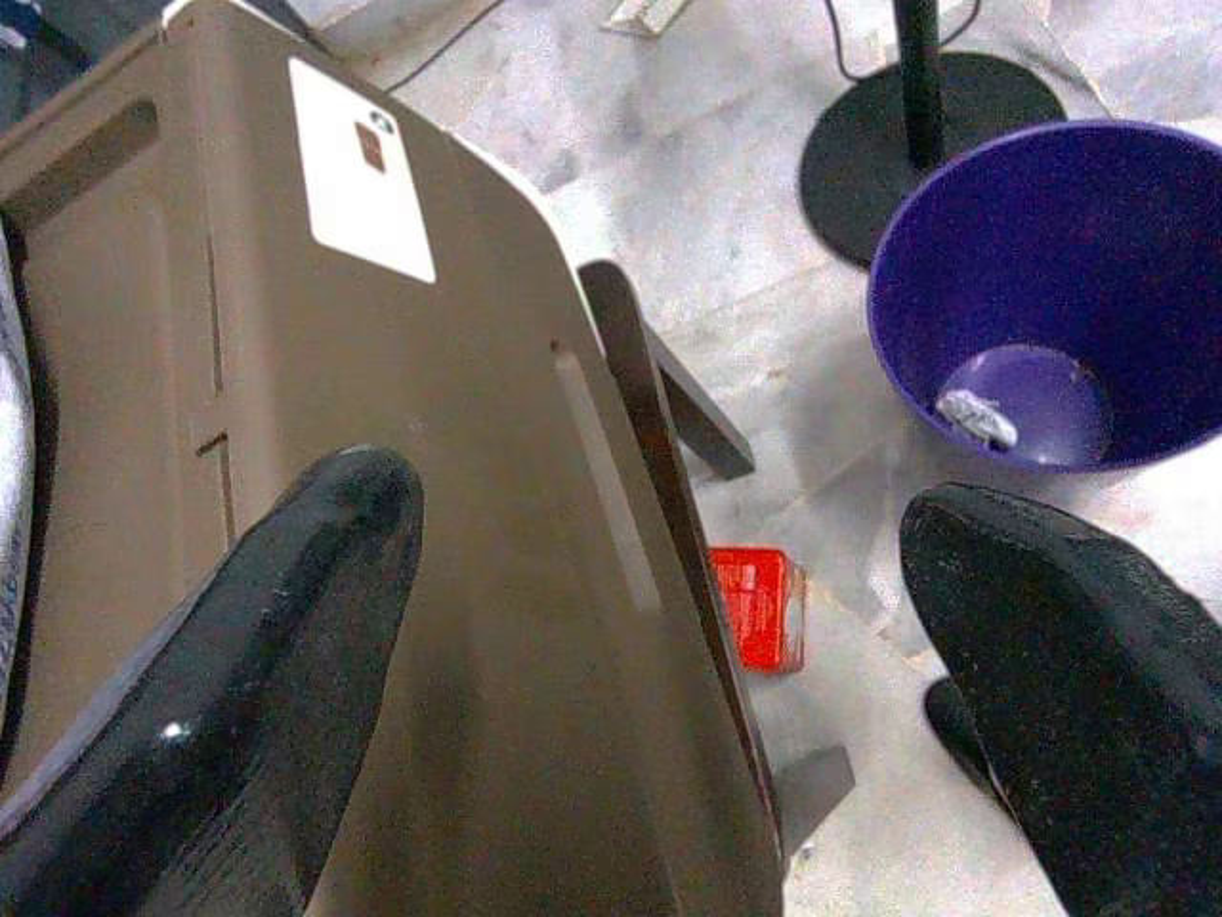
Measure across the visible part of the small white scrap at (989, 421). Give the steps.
Real span ≈ 8.0 cm
Opposite edges: (944, 393), (1017, 439)
Apparent span = sqrt((1017 - 944)^2 + (439 - 393)^2) = 86 px
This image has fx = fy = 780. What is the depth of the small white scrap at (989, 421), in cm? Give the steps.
Distance from the camera = focal length * real span / apparent span = 780 * 8.0 / 86 = 72.6 cm
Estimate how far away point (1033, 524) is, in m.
0.079
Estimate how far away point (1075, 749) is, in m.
0.070
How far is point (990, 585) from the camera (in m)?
0.083
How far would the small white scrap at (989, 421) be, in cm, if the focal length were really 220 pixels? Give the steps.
Distance from the camera = focal length * real span / apparent span = 220 * 8.0 / 86 = 20.5 cm
